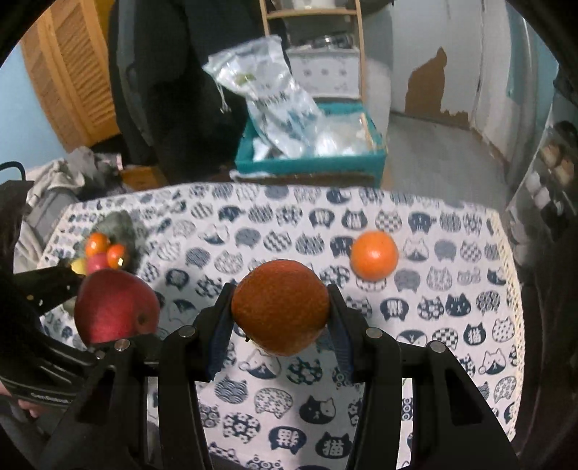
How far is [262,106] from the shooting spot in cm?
47.2

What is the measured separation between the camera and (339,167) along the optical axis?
477 mm

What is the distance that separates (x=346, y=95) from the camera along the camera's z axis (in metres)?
0.596

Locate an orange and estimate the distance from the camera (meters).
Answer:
(281, 306), 0.086 meters

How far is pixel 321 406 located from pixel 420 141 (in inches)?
54.40

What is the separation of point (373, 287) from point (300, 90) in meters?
0.551

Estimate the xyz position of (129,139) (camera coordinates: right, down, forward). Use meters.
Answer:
(-0.557, -0.337, 0.586)

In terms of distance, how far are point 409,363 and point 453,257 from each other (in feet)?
0.962

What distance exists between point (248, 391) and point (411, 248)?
0.290m

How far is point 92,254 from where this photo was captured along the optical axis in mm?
327

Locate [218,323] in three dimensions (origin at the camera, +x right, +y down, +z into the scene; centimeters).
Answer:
(-2.8, 3.5, 8.2)

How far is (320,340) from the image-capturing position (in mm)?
248

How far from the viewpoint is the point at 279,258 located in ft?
1.054

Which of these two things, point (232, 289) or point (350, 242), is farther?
point (350, 242)

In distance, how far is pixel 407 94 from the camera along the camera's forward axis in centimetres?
115.0

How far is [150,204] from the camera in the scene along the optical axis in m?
0.418

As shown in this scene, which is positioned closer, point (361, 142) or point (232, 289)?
point (232, 289)

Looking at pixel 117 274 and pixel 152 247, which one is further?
pixel 152 247
